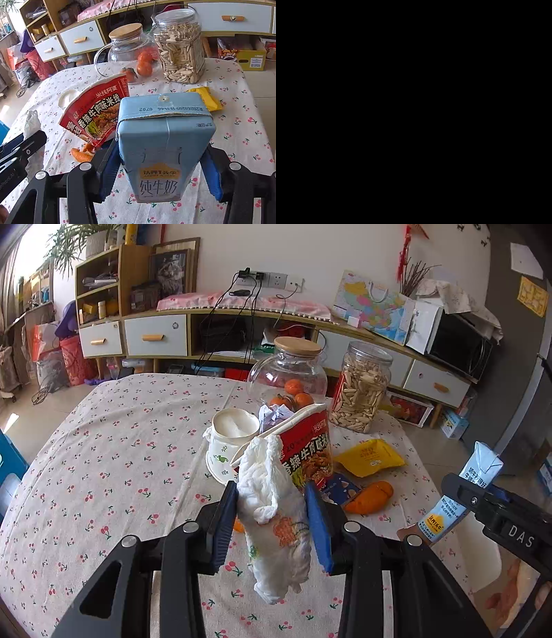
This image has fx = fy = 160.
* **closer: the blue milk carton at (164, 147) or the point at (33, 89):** The blue milk carton at (164, 147).
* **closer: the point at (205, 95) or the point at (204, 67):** The point at (205, 95).
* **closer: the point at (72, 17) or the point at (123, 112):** The point at (123, 112).
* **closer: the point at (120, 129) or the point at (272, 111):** The point at (120, 129).
